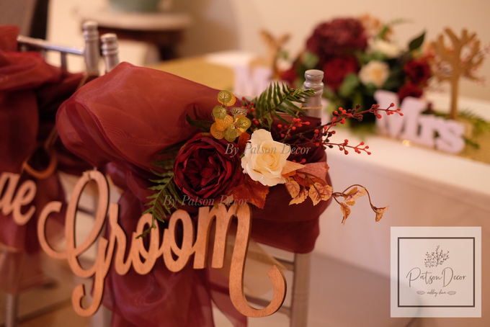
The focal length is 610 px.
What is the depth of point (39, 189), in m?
1.179
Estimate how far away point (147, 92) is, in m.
0.881
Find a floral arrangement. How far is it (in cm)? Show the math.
Position in the image: (255, 154)
Edges: (151, 180), (400, 113)
Size in the image = sqrt((400 - 151)^2 + (180 - 113)^2) = 258 px
Actual size ≈ 36.2 cm
Depth = focal length * actual size / size in the image = 610 * 36.2 / 258 = 85.6 cm
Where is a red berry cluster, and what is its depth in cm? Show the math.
Position in the image: (338, 118)
Edges: (289, 142), (400, 112)
Size in the image = sqrt((400 - 289)^2 + (142 - 112)^2) = 115 px
Actual size ≈ 16.4 cm
Depth = focal length * actual size / size in the image = 610 * 16.4 / 115 = 87.0 cm
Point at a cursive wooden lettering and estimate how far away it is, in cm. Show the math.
Position in the image: (156, 251)
Edges: (39, 229), (281, 272)
Size in the image = sqrt((281 - 39)^2 + (272 - 229)^2) = 246 px
Actual size ≈ 38.2 cm
Depth = focal length * actual size / size in the image = 610 * 38.2 / 246 = 94.7 cm
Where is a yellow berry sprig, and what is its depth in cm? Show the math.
Position in the image: (228, 120)
Edges: (225, 91), (230, 141)
Size in the image = sqrt((230 - 225)^2 + (141 - 91)^2) = 50 px
Actual size ≈ 7.1 cm
Depth = focal length * actual size / size in the image = 610 * 7.1 / 50 = 86.6 cm
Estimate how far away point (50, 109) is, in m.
1.104
